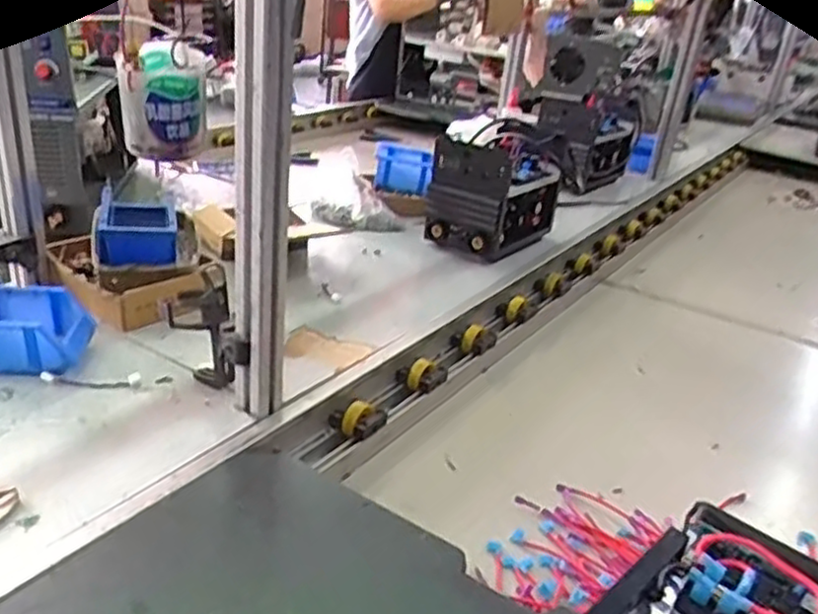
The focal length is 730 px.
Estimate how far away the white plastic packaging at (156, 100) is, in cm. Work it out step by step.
Edge pixels: (161, 40), (161, 161)
Actual size ~ 9.1 cm
Size in pixels = 161 - 40 = 121 px
Depth = focal length * actual size / size in pixels = 730 * 9.1 / 121 = 54.9 cm
